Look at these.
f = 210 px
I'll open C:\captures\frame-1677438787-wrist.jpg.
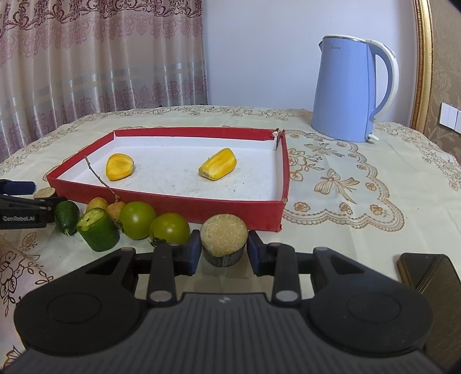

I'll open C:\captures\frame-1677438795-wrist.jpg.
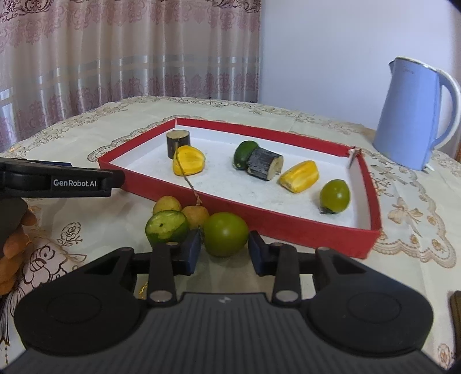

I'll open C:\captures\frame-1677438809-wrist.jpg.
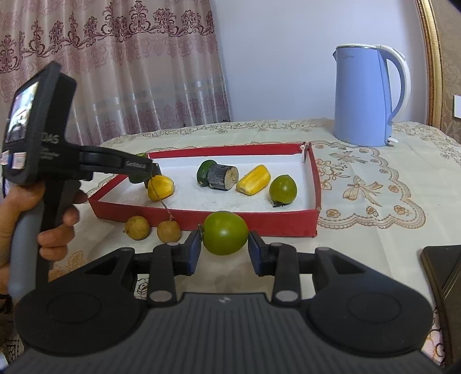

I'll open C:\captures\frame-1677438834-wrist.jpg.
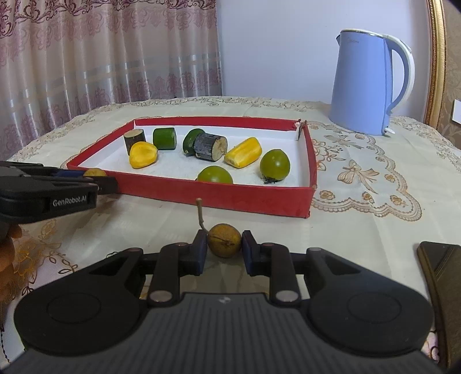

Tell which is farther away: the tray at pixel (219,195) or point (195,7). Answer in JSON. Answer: {"value": "point (195,7)"}
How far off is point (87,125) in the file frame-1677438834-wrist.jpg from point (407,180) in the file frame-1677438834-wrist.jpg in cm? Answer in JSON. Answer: {"value_cm": 78.0}
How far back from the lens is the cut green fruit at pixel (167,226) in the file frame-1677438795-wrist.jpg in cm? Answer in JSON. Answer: {"value_cm": 15.3}
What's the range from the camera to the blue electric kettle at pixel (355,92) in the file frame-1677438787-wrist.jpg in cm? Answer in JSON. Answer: {"value_cm": 35.8}
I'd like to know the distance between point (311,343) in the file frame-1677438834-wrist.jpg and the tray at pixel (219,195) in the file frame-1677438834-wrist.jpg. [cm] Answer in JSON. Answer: {"value_cm": 16.7}
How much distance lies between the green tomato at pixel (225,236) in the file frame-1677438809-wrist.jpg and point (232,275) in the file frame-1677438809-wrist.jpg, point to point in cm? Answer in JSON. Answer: {"value_cm": 6.8}
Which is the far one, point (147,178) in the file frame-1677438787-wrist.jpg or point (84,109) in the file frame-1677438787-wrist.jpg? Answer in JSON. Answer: {"value": "point (84,109) in the file frame-1677438787-wrist.jpg"}
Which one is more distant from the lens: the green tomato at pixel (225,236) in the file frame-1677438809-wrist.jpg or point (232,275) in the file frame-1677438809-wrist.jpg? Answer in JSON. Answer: {"value": "point (232,275) in the file frame-1677438809-wrist.jpg"}
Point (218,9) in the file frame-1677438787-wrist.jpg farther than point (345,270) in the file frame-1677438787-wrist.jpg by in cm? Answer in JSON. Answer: {"value_cm": 97.6}
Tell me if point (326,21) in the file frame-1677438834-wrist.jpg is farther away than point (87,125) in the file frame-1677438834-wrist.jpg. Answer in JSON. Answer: {"value": true}
